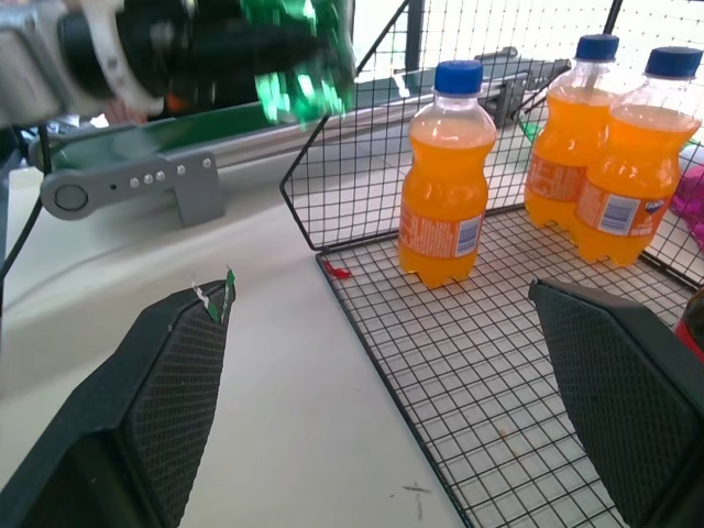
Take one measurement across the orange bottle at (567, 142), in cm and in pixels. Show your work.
Physical span ≈ 15.9 cm
Edge pixels: (539, 225), (604, 34)
Span in pixels = √((604 - 539)² + (225 - 34)²) = 202 px
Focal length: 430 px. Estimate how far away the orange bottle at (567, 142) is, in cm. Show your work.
Depth = focal length × physical span / span in pixels = 430 × 15.9 / 202 = 33.8 cm
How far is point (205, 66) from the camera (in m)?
0.224
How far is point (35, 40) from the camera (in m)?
0.222
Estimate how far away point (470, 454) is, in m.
0.229
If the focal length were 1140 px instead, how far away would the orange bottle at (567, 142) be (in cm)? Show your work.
Depth = focal length × physical span / span in pixels = 1140 × 15.9 / 202 = 89.7 cm
